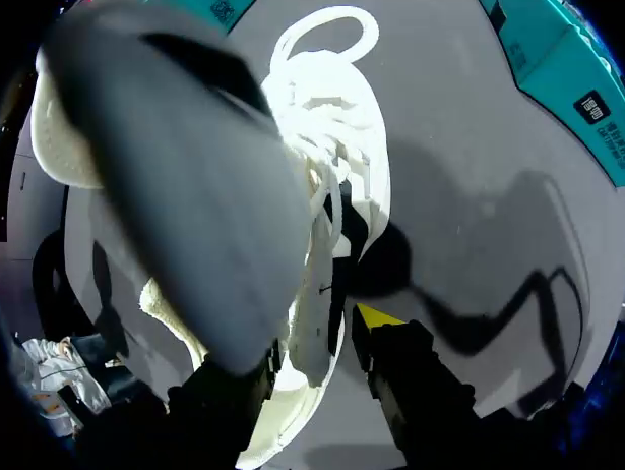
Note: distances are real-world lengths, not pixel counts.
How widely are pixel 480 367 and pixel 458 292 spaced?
0.101 meters

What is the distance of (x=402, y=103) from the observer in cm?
15.4

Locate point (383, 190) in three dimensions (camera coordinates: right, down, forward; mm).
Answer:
(53, -33, 153)

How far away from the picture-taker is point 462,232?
14.6 cm

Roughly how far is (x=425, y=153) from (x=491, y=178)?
0.070m

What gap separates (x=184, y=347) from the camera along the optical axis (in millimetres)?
209

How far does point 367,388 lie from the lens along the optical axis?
0.537 ft

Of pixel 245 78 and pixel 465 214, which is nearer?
pixel 465 214

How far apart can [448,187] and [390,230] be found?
62 millimetres

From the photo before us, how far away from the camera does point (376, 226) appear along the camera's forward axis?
0.157 m

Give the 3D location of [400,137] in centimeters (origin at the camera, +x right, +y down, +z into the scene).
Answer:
(7.3, -8.0, 15.6)

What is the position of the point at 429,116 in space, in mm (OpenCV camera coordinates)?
(102, -104, 149)

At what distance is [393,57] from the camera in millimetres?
152

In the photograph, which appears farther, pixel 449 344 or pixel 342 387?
pixel 342 387

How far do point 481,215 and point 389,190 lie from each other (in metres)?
0.087

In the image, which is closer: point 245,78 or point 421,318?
point 421,318

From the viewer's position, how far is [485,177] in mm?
140

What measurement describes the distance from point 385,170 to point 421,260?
76 mm

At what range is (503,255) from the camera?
0.448ft

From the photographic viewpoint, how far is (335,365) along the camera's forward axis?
0.556 ft

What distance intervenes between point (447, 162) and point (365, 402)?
23.8cm
